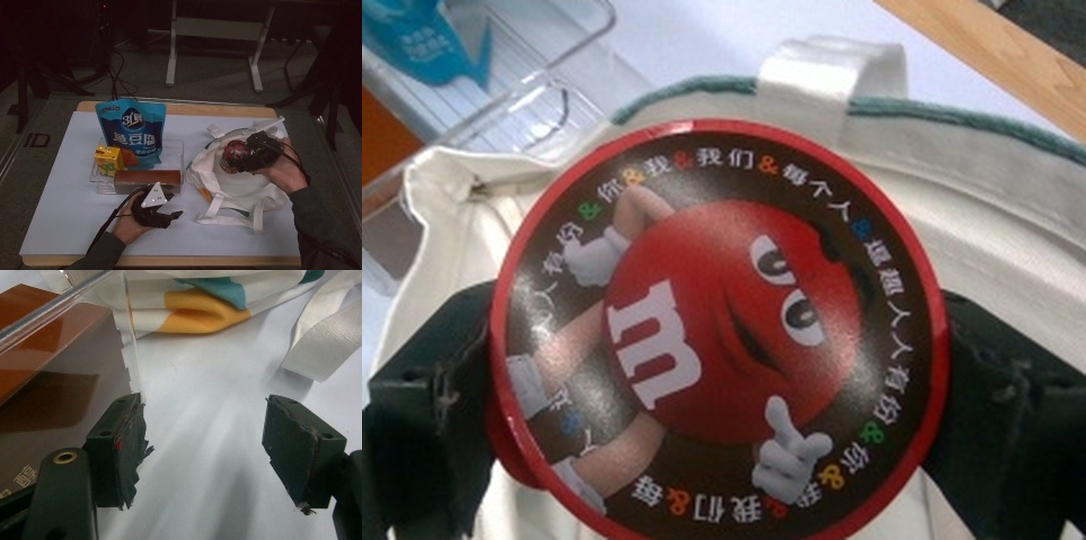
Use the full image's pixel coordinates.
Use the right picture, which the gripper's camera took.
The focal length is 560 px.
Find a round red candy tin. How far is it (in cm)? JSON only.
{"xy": [720, 336], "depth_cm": 8.2}
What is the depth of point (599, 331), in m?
0.082
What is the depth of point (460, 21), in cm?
28.2
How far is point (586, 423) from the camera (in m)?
0.080
